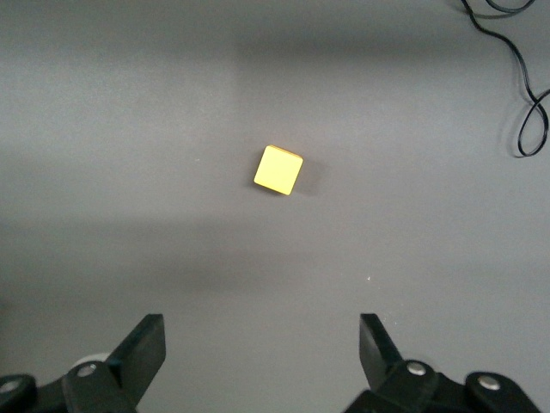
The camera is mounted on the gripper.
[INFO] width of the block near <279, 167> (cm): 5.0
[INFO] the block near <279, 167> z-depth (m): 0.427
